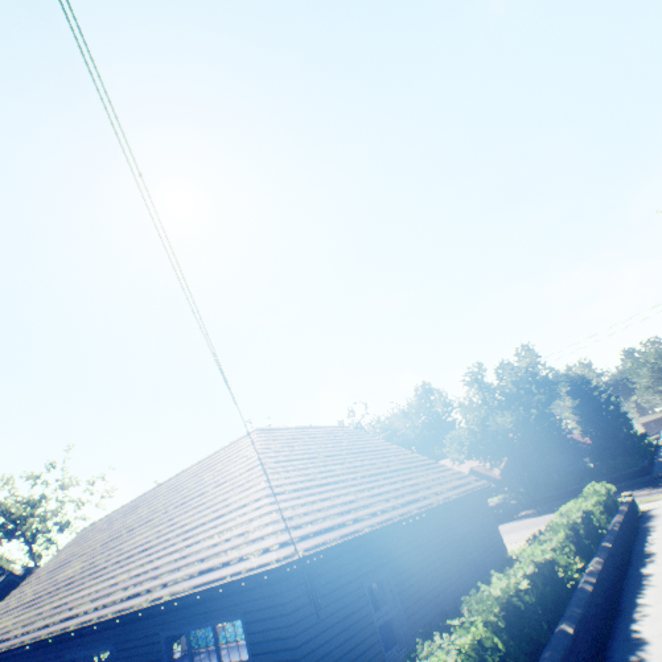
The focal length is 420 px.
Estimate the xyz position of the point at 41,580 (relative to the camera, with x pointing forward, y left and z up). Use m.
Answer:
(18.39, 13.03, -11.44)

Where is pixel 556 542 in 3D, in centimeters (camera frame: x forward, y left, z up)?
(1072, -606, -576)

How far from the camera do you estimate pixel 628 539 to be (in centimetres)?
1450

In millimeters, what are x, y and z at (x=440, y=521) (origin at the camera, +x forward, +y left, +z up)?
(11558, -3144, -5546)

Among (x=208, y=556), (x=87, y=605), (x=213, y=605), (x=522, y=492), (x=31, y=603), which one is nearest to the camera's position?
(x=213, y=605)

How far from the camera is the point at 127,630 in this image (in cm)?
946

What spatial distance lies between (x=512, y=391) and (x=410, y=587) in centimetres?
3493

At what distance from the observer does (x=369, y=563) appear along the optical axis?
860cm

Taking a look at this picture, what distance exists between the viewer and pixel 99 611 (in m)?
10.3

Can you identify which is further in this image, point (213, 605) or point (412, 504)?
point (412, 504)

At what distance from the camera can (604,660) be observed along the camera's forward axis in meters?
7.10

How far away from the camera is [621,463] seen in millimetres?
33033

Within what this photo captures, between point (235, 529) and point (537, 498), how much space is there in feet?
116

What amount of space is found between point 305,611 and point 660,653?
618 cm

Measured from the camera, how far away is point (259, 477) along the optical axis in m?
10.6

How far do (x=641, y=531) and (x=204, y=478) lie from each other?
16.4 meters

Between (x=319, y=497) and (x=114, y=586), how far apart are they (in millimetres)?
6527

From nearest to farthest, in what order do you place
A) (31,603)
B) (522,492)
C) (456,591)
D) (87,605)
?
(456,591) → (87,605) → (31,603) → (522,492)

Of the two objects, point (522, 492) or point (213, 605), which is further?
point (522, 492)

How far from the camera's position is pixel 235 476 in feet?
39.6

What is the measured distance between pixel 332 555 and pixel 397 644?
24.6 feet

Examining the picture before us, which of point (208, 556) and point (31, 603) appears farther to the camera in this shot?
point (31, 603)

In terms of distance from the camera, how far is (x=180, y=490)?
49.3 ft
